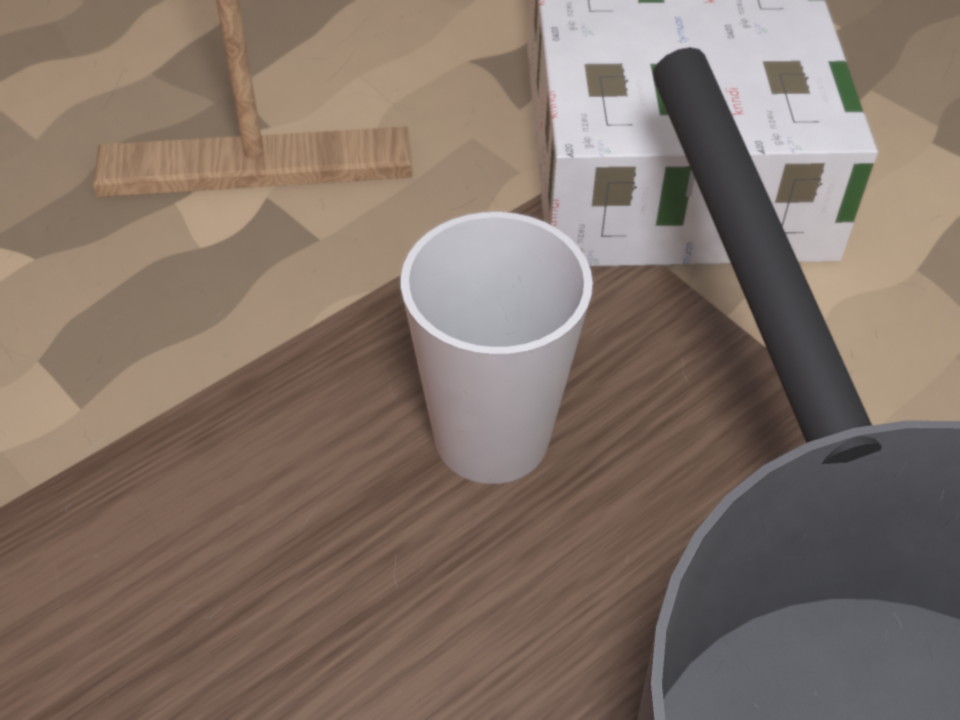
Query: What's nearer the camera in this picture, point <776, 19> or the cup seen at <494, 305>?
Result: cup seen at <494, 305>
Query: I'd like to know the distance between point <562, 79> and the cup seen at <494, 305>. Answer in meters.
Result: 0.131
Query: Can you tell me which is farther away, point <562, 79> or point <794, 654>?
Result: point <562, 79>
